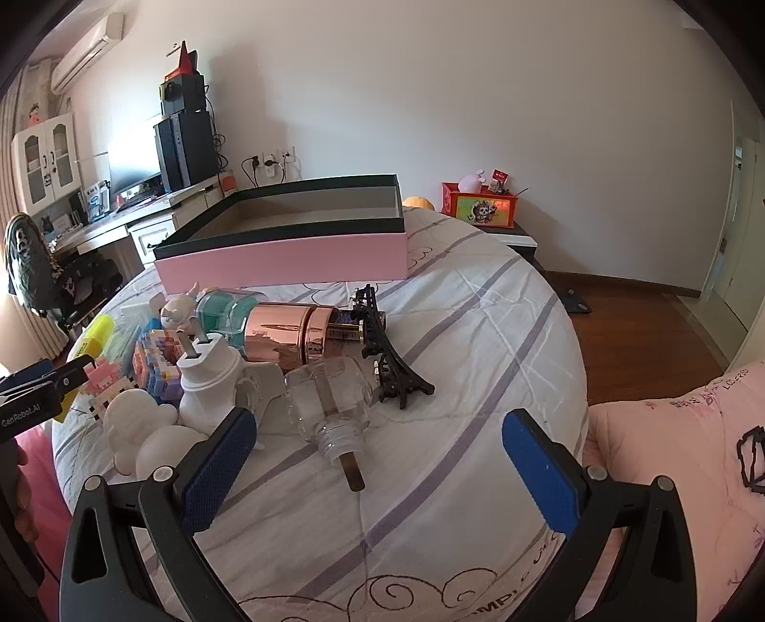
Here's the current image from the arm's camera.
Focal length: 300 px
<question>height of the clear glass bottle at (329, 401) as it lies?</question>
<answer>1.9 cm</answer>
